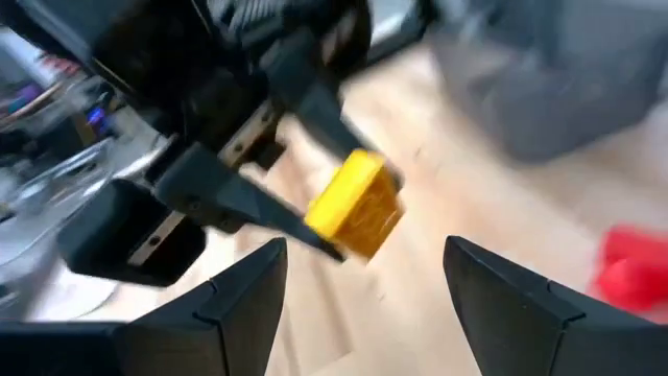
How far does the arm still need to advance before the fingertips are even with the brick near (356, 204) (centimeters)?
roughly 0.8 cm
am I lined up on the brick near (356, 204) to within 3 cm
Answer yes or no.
yes
